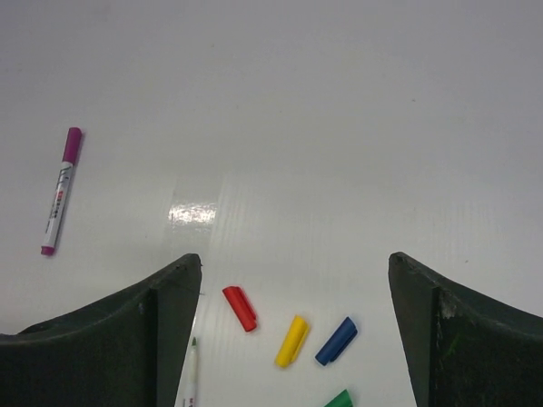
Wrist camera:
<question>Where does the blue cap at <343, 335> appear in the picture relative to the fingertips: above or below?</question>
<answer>below</answer>
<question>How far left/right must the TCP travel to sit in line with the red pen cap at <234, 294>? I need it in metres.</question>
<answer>0.052 metres left</answer>
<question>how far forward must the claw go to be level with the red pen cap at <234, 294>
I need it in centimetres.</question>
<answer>6.2 centimetres</answer>
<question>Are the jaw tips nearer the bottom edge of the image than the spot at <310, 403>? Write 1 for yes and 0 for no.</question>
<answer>0</answer>
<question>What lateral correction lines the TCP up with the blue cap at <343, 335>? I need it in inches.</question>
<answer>1.5 inches right</answer>
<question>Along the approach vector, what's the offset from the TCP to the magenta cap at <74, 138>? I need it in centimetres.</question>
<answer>22.9 centimetres</answer>
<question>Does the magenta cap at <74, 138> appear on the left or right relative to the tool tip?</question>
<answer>left</answer>
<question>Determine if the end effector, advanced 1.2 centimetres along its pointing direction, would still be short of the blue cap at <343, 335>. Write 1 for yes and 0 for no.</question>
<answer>1</answer>
